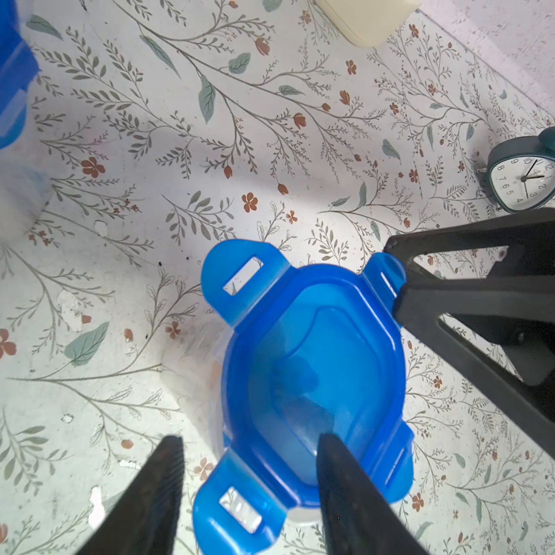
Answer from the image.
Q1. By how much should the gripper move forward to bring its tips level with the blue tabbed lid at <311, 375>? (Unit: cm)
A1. 2.7 centimetres.

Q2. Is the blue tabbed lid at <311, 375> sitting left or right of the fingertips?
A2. right

